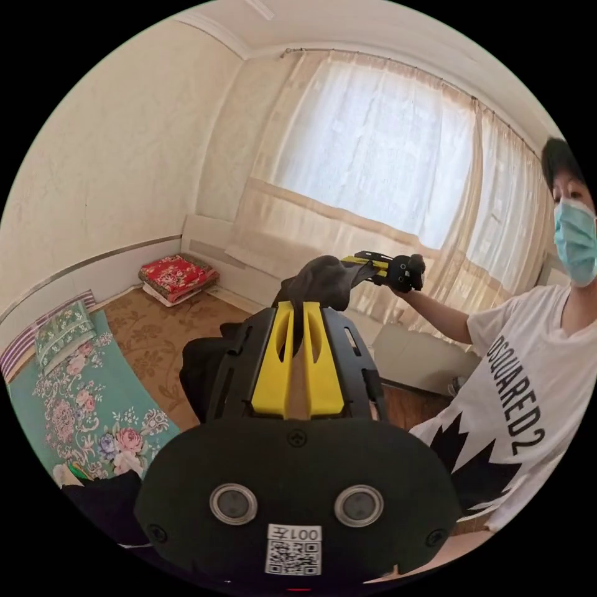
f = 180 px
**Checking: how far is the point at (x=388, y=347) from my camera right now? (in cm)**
approximately 156.5 centimetres

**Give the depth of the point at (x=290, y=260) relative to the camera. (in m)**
approximately 1.311 metres

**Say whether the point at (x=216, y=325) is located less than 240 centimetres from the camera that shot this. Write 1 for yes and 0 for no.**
1

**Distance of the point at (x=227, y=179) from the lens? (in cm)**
approximately 125.0 centimetres

